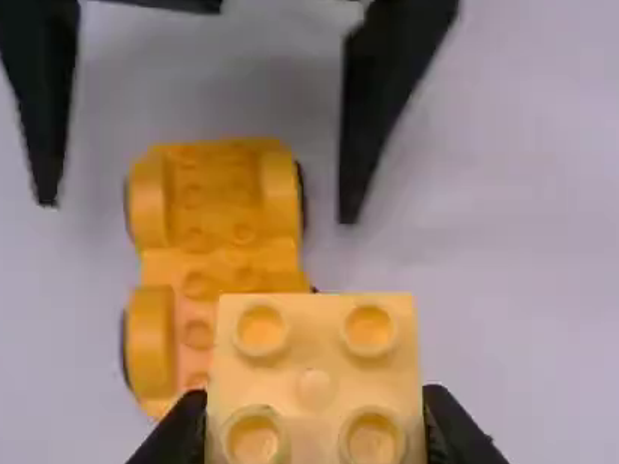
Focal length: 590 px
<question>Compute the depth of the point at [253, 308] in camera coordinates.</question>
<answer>9.4 cm.</answer>
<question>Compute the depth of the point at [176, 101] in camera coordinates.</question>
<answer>24.5 cm.</answer>
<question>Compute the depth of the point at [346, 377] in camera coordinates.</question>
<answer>8.9 cm.</answer>
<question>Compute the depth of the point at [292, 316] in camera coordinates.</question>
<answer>9.4 cm.</answer>
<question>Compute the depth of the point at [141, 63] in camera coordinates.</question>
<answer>25.2 cm.</answer>
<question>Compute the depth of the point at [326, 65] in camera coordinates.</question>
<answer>25.6 cm.</answer>
